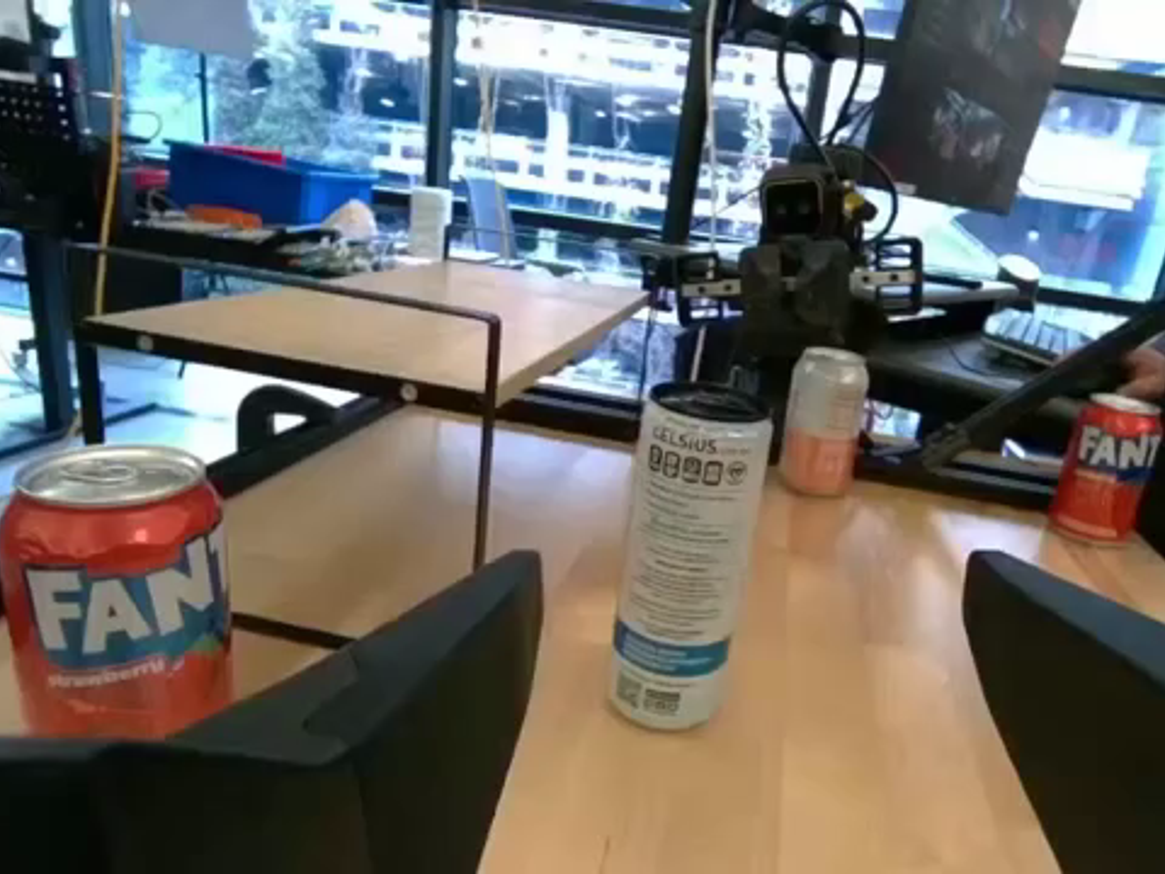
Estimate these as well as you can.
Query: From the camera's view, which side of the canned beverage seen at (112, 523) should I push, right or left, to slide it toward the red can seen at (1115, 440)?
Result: left
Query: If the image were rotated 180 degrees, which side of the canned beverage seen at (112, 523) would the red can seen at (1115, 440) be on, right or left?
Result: left
